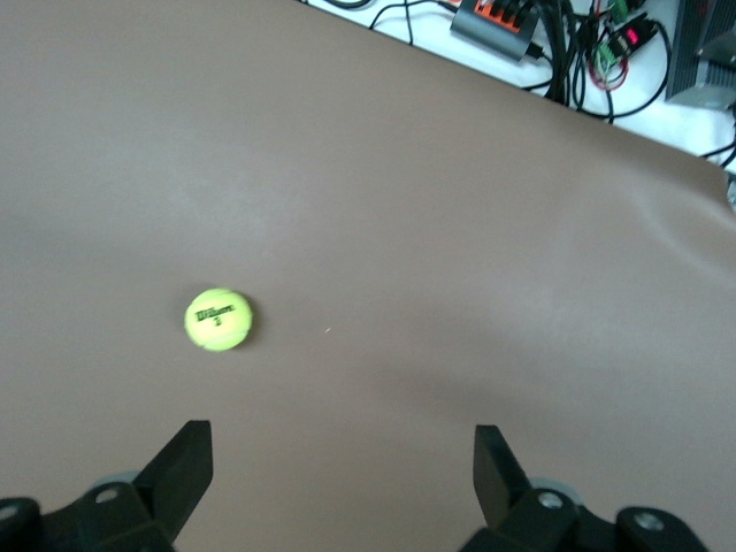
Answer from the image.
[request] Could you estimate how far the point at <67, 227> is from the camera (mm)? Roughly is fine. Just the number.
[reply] 518
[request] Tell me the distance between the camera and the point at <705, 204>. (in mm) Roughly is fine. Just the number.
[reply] 558
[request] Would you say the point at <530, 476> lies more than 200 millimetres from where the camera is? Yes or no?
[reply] Yes.
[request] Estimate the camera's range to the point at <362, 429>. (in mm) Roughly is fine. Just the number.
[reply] 548
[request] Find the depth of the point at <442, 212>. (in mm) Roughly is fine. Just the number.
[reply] 542
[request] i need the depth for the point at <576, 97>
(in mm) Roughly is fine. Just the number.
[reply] 548
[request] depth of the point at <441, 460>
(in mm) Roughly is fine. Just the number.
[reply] 555
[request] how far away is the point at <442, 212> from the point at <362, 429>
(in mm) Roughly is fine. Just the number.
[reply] 283
